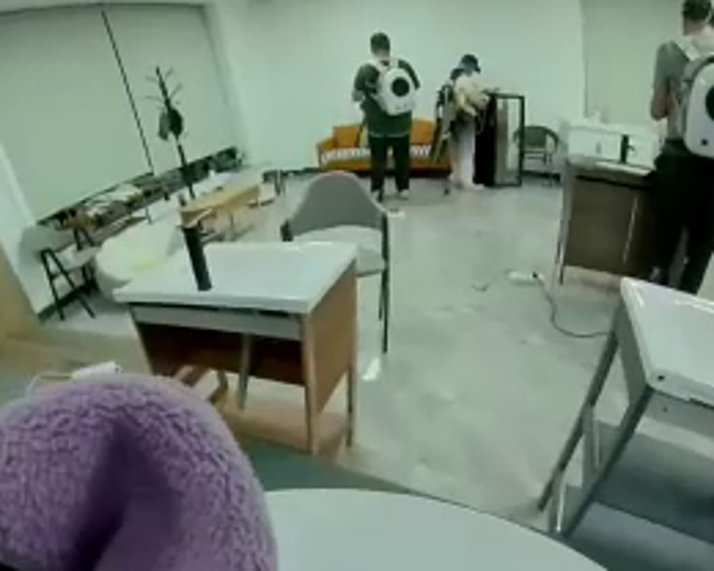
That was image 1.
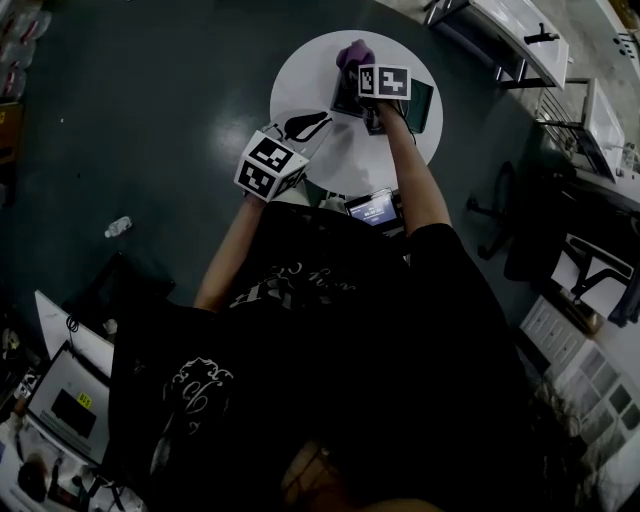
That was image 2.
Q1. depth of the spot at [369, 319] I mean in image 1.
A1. About 2.49 m

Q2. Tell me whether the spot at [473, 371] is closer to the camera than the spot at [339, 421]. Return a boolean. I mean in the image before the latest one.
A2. False

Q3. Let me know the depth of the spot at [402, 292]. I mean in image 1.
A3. About 2.80 m

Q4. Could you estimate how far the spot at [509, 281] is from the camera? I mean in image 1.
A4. About 2.92 m

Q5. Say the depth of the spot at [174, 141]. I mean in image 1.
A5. About 4.13 m

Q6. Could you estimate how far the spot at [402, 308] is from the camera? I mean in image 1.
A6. About 2.61 m

